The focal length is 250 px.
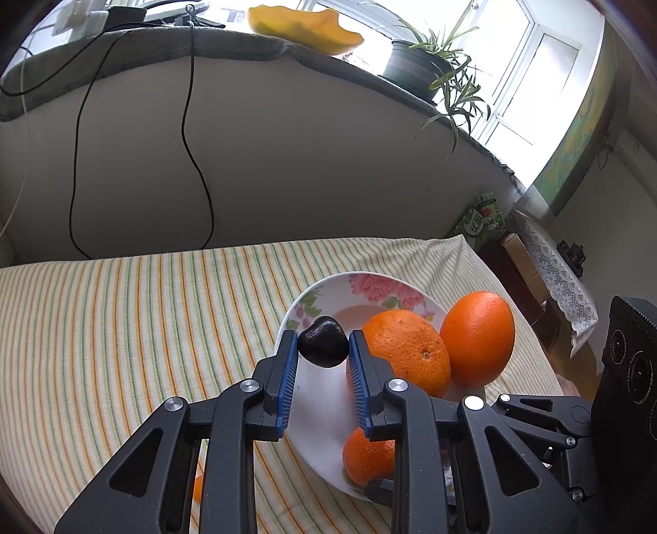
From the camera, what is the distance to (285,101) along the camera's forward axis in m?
0.281

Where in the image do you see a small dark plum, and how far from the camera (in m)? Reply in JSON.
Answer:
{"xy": [322, 347], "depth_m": 0.115}

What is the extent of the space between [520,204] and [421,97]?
0.862 metres

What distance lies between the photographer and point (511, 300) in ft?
1.133

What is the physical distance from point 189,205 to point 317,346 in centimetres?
33.1

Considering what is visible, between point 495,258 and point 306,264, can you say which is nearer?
point 306,264

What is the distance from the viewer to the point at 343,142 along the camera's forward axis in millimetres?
374

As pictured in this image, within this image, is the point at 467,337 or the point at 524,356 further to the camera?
the point at 524,356

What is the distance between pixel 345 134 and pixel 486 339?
356 millimetres

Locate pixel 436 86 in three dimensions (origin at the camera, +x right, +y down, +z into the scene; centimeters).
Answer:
(19.0, -31.1, 30.7)

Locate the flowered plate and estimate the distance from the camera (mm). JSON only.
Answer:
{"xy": [324, 295], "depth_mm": 183}

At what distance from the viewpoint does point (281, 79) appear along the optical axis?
0.829ft

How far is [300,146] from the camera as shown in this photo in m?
0.350

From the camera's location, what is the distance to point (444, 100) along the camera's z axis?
0.300m

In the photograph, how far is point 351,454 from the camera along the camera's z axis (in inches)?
3.84

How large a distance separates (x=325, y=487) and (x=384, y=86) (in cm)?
48.3

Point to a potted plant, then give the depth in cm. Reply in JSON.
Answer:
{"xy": [414, 65], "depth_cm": 34.6}

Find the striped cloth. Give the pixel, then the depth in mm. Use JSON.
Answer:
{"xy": [122, 311], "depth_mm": 138}

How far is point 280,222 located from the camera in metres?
0.457

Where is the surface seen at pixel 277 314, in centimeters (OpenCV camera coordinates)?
(-3.5, 3.2, 19.3)

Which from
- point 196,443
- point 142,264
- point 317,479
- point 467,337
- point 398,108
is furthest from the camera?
point 398,108
